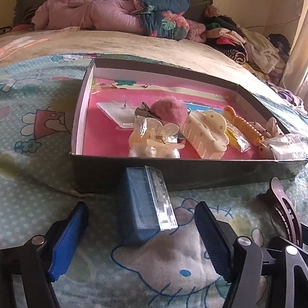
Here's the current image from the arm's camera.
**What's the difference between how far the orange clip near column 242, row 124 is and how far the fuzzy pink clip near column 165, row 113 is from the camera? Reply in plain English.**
My estimate is 60 mm.

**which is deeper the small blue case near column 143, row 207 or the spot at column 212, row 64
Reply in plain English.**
Probably the spot at column 212, row 64.

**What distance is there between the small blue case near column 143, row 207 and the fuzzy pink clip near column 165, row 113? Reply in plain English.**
103 mm or so.

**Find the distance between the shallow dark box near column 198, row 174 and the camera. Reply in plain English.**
Its depth is about 131 mm.

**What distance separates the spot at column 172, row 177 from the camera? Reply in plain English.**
The camera is 126 mm from the spot at column 172, row 177.

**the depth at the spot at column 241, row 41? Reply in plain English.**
1283 mm from the camera.

